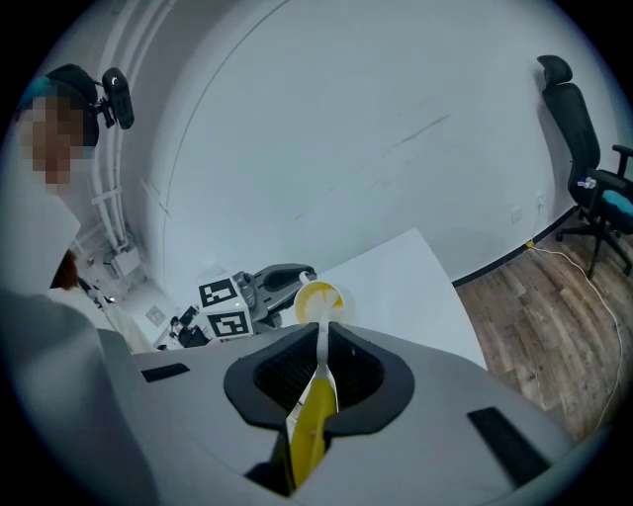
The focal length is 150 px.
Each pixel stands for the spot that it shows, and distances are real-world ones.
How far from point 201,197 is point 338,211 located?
1.076m

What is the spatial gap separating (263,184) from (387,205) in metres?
0.712

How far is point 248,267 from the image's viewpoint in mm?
1277

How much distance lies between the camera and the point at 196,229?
3.859 ft

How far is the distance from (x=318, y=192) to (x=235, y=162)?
0.556 m

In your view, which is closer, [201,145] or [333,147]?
[333,147]

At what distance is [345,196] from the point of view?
2.494ft

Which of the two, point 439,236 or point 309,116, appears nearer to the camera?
point 309,116

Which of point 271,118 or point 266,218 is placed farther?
point 266,218

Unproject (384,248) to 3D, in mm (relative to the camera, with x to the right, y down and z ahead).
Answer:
(265, -14, 616)

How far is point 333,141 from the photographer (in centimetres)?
62.0

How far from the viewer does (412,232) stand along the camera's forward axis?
0.557 meters

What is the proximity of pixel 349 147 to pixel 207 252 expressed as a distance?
157.7 centimetres

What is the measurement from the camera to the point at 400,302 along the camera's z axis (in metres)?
0.378

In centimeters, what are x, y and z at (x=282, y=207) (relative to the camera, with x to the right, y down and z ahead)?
(-24.3, -27.3, 87.4)

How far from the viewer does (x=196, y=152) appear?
0.750 m

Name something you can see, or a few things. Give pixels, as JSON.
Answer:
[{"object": "brush", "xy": [315, 416]}]

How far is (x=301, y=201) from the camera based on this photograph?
0.829 meters
